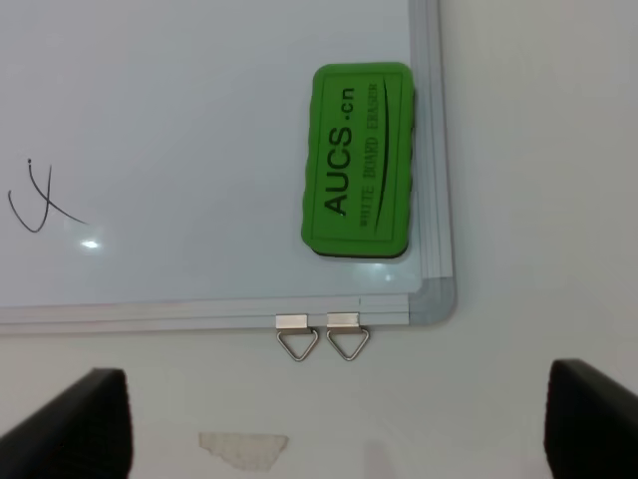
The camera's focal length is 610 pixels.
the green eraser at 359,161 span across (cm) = 6
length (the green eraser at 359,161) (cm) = 11
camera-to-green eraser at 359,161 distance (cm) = 33
